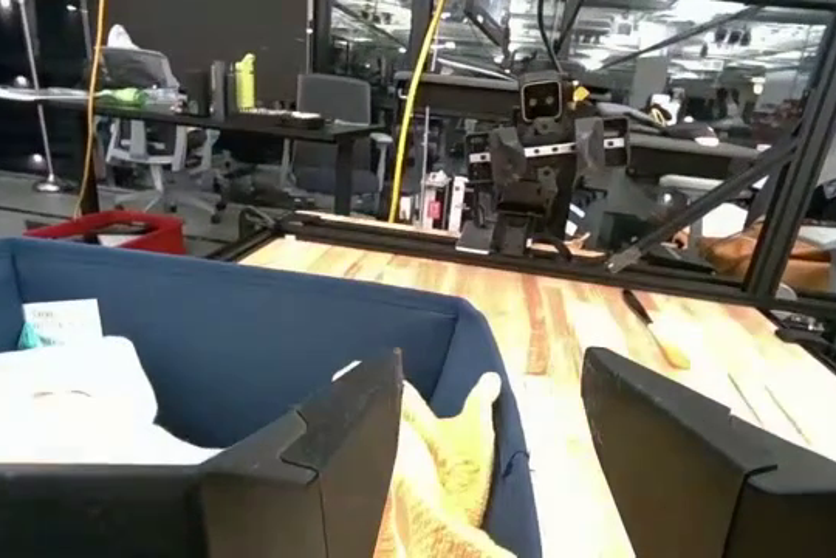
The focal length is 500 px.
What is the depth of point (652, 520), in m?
0.076
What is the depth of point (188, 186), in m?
3.242
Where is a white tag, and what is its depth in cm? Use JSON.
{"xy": [64, 320], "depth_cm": 29.7}
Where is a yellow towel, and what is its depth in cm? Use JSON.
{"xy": [463, 448], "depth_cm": 17.8}
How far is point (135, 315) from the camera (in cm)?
29.7
